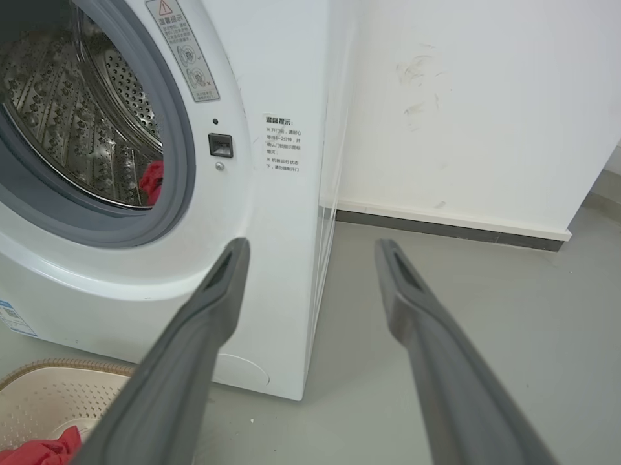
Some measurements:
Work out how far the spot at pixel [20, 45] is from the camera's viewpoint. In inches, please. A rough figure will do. about 17 in
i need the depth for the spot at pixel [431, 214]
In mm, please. about 946 mm
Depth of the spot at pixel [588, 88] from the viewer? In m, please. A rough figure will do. about 0.70 m
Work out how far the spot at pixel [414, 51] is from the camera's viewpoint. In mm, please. about 721 mm
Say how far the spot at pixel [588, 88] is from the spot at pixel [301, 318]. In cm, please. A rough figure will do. about 83 cm
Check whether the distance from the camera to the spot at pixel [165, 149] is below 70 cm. yes
